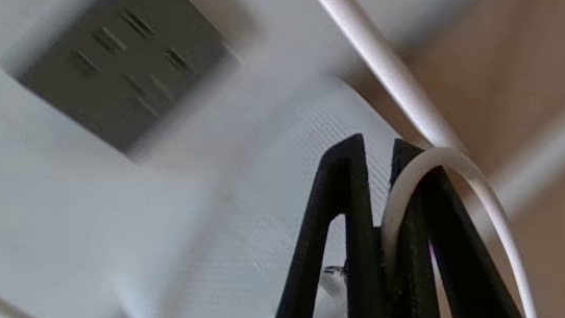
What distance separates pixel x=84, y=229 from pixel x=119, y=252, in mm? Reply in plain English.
Taking depth into account, pixel x=84, y=229 and pixel x=119, y=252 are 30 mm apart.

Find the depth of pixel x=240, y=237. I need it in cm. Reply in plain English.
The z-distance from the camera to pixel x=240, y=237 is 45.7 cm.

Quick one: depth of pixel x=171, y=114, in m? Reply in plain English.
Pixel x=171, y=114 sits 0.385 m from the camera.

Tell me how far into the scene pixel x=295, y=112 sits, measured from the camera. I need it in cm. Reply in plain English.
Pixel x=295, y=112 appears at a camera distance of 42.6 cm.

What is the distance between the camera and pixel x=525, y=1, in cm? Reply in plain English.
In camera coordinates, pixel x=525, y=1 has a depth of 46.1 cm.

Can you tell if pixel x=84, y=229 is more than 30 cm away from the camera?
Yes

